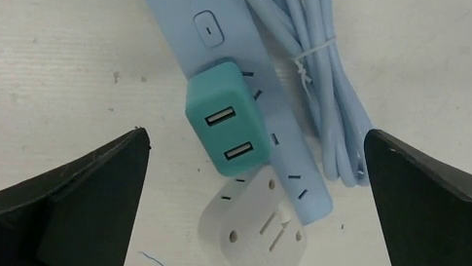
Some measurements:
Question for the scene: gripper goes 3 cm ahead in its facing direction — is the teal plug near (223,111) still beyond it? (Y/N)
N
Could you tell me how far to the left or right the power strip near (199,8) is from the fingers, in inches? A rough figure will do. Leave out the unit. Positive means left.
1
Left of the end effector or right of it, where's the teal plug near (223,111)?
left
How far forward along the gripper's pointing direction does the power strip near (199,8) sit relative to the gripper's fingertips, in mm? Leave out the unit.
68
